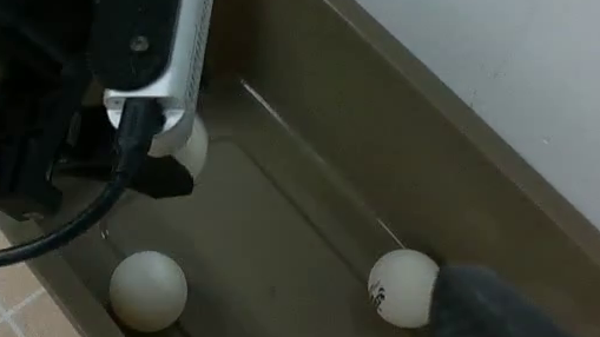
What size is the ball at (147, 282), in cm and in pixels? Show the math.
Actual size ≈ 4.1 cm
Opposite edges: (147, 251), (147, 331)
Apparent size = 331 - 251 = 80 px
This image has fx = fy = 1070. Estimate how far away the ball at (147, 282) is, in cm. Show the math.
Distance from the camera = focal length · actual size / apparent size = 1070 · 4.1 / 80 = 54.8 cm
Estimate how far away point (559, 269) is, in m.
0.53
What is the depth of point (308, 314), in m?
0.57
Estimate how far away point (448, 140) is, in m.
0.55
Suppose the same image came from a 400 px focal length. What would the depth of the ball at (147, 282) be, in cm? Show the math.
Distance from the camera = focal length · actual size / apparent size = 400 · 4.1 / 80 = 20.5 cm
